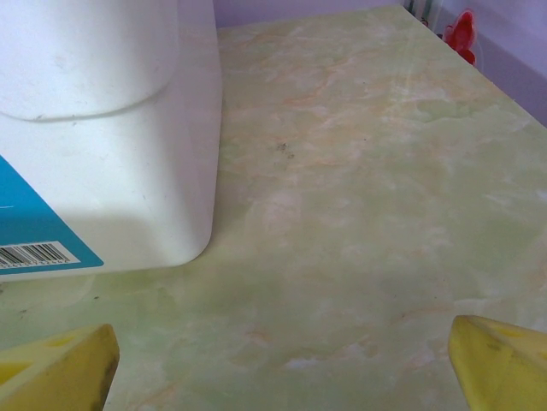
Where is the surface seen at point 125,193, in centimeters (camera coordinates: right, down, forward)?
(-5.5, -0.4, 12.2)

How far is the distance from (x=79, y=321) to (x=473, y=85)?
12.98 inches

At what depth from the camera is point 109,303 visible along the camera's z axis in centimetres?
16.7

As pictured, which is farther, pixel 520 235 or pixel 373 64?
pixel 373 64

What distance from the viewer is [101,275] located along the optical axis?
7.01 inches

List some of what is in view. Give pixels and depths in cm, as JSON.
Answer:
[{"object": "blue-lidded bin", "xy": [102, 129], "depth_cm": 9.7}]

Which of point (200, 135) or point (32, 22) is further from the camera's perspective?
point (200, 135)

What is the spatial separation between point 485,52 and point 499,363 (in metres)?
0.398

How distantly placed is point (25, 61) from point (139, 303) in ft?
0.400

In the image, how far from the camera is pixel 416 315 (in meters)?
0.156

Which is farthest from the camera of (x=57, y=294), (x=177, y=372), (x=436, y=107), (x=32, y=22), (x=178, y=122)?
(x=436, y=107)

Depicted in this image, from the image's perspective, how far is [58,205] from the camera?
0.404 feet

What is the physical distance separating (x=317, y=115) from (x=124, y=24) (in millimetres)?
196

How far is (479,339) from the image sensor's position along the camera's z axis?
0.080 metres

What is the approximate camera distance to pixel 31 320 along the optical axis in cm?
16.3

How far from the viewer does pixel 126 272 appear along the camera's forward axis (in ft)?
0.584

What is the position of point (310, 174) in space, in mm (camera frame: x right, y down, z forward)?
(23, -21, 219)

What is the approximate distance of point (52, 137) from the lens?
98mm
